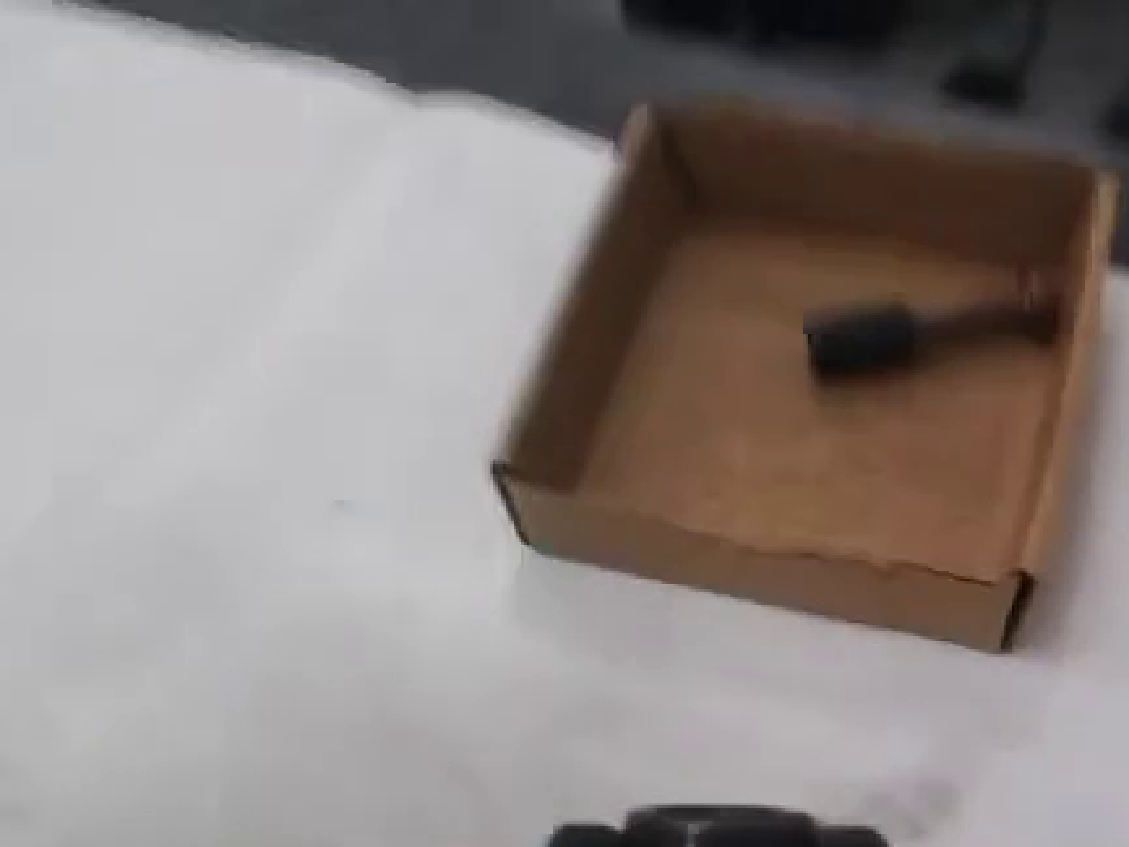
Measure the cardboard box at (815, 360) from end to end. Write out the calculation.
True span ≈ 15.5 cm
Opposite edges: (565, 307), (1078, 416)
Span in the image = √((1078 − 565)² + (416 − 307)²) = 524 px
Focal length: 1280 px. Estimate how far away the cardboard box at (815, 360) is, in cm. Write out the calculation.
Depth = focal length × true span / span in the image = 1280 × 15.5 / 524 = 37.9 cm
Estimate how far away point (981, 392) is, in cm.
40.8
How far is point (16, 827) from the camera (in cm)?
35.3
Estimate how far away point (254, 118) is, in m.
0.507
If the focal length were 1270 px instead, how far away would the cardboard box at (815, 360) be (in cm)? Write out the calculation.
Depth = focal length × true span / span in the image = 1270 × 15.5 / 524 = 37.6 cm
